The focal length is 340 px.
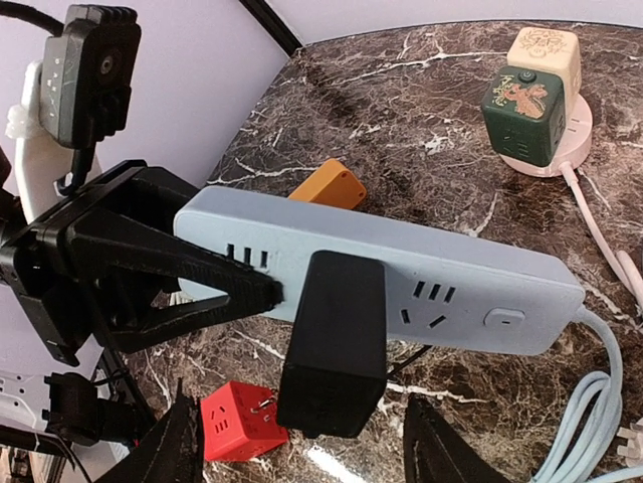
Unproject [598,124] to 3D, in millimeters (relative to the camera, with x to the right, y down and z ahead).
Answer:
(275, -113, 238)

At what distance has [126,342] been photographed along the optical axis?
132 millimetres

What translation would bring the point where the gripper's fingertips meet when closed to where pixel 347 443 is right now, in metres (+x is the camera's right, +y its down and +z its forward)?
(0.029, 0.118, 0.164)

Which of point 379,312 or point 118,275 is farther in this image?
point 118,275

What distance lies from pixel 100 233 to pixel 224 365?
30.5 cm

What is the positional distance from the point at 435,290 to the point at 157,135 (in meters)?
0.59

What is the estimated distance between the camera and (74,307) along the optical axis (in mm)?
119

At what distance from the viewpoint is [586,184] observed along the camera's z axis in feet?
0.75

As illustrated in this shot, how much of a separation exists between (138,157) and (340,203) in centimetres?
40.3

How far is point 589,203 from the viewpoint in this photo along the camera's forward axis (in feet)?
0.73

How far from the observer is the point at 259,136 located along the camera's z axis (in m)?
0.56

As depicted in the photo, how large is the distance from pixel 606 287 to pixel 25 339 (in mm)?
801

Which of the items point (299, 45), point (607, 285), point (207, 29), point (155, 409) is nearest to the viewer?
point (607, 285)

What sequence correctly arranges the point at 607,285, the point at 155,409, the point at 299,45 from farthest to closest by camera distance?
1. the point at 299,45
2. the point at 155,409
3. the point at 607,285

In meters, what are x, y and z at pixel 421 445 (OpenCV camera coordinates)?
(0.031, 0.058, 0.084)

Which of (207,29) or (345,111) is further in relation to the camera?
(207,29)

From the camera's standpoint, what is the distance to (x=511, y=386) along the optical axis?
20.8 centimetres

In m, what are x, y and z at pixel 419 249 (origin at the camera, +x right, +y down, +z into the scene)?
(0.038, 0.002, 0.117)

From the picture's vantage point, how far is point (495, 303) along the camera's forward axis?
121mm

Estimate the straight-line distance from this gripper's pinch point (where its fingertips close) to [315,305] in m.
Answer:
0.03

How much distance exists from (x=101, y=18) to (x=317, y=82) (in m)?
0.50

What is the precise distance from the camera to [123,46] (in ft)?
0.34

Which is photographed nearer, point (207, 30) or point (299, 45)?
point (207, 30)

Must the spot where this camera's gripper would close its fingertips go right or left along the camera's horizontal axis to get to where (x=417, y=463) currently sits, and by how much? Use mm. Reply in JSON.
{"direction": "right", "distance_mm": 30}

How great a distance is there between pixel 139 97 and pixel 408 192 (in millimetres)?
487

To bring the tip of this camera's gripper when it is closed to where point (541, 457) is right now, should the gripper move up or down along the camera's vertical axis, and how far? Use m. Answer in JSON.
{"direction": "down", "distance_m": 0.098}

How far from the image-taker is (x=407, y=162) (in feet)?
1.17
